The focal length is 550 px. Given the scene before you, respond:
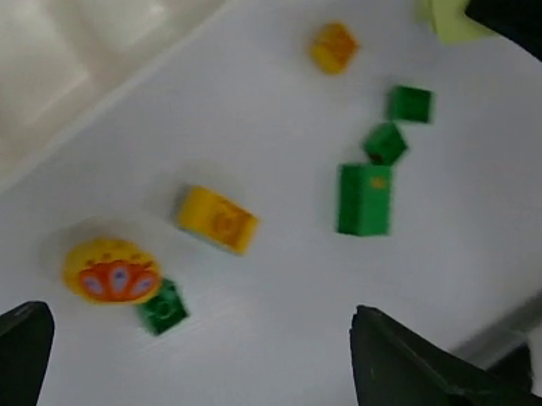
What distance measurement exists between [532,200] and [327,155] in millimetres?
345

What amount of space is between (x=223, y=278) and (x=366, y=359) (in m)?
0.327

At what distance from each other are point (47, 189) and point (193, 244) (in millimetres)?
122

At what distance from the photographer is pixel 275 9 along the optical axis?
463mm

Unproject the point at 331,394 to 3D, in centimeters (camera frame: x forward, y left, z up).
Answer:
(53.5, -6.0, -19.0)

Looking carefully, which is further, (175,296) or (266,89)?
(266,89)

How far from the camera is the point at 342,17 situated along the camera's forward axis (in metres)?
0.507

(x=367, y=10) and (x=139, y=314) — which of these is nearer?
(x=139, y=314)

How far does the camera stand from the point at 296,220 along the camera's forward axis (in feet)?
1.614

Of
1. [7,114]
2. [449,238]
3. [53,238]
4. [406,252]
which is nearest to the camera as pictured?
[7,114]

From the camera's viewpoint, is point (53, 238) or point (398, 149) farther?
point (398, 149)

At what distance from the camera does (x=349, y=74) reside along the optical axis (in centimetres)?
51.6

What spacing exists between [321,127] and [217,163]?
113 mm

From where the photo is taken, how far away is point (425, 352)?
0.350 feet

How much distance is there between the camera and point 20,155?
287mm

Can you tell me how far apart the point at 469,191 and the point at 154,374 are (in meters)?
0.407

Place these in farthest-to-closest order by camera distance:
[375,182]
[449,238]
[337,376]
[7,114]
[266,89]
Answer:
[449,238]
[337,376]
[375,182]
[266,89]
[7,114]

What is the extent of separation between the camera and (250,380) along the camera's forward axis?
0.474 metres

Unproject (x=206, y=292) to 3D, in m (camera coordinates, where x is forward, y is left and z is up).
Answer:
(0.441, 0.053, -0.073)

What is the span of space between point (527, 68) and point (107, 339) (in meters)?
0.568

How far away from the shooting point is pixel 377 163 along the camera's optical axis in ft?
1.748

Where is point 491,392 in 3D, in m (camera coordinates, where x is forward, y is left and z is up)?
(0.087, -0.034, -0.030)

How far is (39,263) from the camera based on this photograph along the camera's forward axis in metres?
0.360
